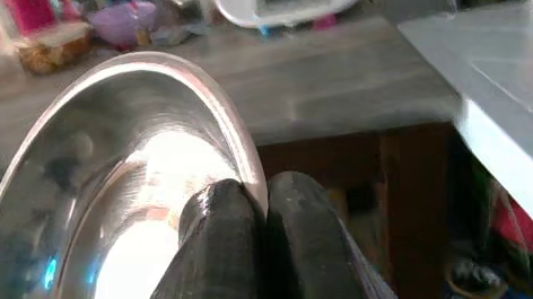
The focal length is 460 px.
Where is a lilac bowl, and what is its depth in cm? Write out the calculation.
Location: (118, 23)
Endpoints: (96, 31), (155, 17)
Size in the image = √((155 − 96)² + (31 − 17)²) = 61 px
True size ≈ 12.3 cm
Distance = focal length × true size / size in the image = 460 × 12.3 / 61 = 92.8 cm
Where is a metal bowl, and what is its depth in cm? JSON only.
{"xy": [79, 240], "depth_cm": 19.2}
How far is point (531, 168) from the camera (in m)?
0.29
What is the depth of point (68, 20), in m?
1.05
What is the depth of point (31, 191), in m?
0.18
